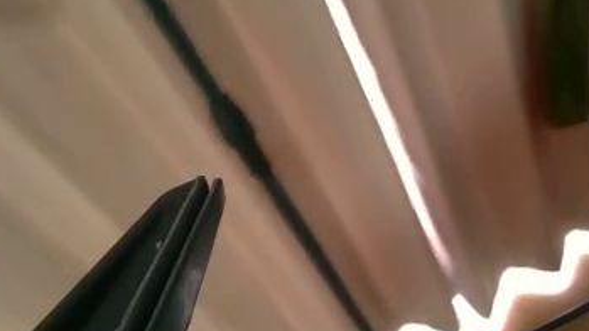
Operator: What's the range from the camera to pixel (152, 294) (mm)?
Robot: About 124 mm.
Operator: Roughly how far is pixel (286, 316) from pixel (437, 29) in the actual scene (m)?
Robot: About 0.606 m.
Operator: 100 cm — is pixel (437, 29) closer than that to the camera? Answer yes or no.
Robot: Yes.
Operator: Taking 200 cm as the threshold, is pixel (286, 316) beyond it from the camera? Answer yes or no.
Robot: No.
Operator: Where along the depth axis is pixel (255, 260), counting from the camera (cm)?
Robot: About 96.0 cm.
